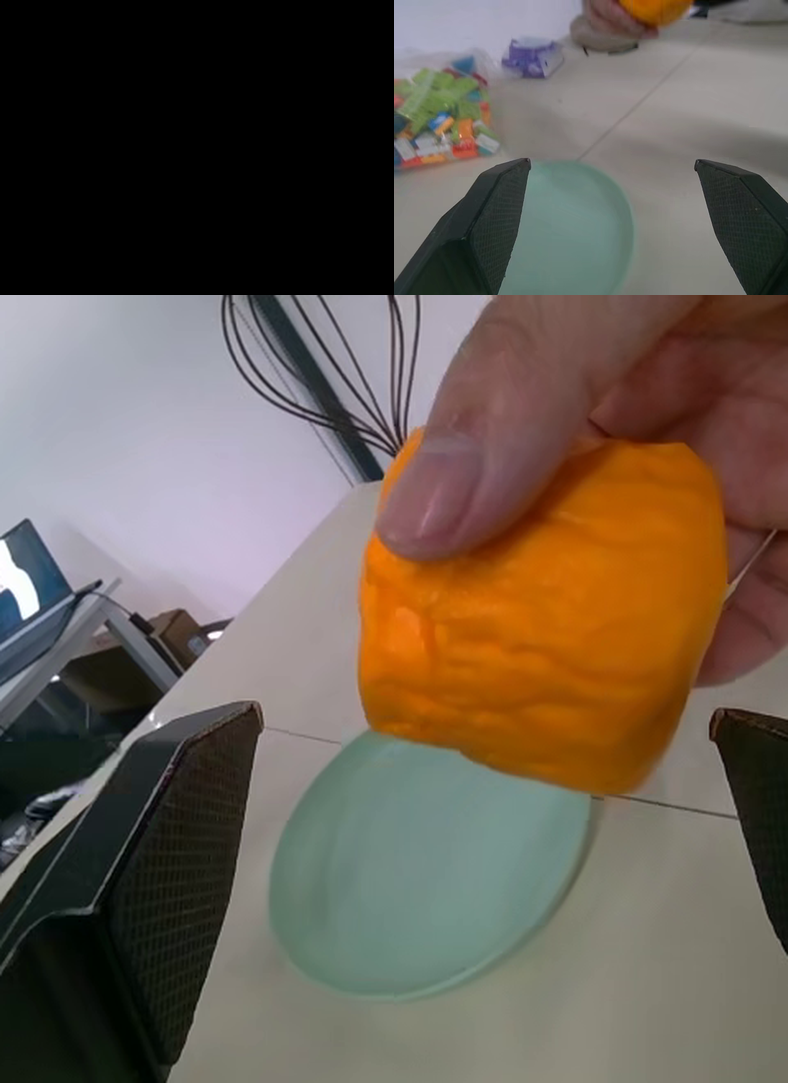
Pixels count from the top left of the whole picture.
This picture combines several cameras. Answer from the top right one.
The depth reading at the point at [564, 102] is 18.2 inches.
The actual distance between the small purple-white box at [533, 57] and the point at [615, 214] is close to 16.7 inches.
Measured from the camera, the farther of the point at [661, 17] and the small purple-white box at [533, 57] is the small purple-white box at [533, 57].
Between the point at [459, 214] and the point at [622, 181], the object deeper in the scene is the point at [622, 181].
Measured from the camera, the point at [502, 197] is 2.9 inches away.
